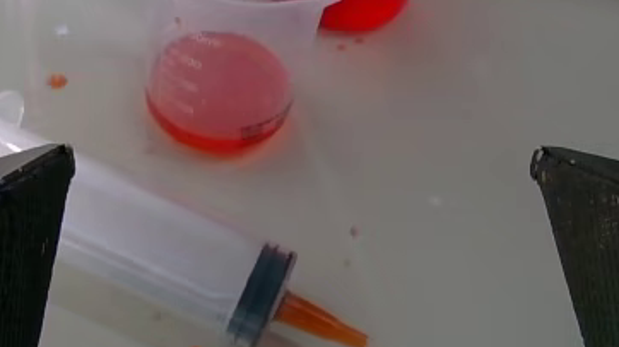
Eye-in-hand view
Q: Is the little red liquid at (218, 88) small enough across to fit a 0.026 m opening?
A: no
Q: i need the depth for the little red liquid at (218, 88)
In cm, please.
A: 26.3 cm
